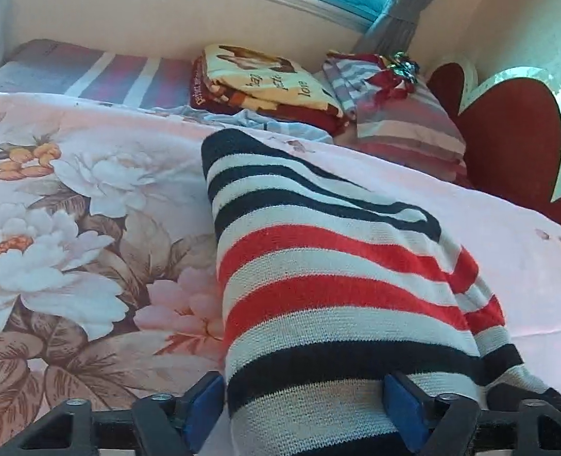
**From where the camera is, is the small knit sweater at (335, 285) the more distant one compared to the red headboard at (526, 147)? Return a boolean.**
false

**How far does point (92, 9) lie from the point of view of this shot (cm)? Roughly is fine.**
134 cm

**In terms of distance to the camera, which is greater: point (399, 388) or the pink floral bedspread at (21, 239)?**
the pink floral bedspread at (21, 239)

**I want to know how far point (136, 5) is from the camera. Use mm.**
1390 mm

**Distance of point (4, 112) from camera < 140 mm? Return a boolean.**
false

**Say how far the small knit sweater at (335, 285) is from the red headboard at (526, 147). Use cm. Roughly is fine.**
143 cm

